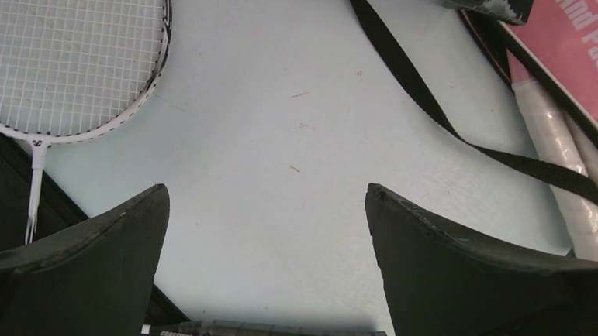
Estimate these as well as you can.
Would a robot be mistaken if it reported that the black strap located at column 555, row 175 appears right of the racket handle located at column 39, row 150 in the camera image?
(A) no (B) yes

(A) no

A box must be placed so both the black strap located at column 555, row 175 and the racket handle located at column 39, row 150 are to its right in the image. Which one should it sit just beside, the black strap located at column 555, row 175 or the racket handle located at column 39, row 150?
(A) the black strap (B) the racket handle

(B) the racket handle

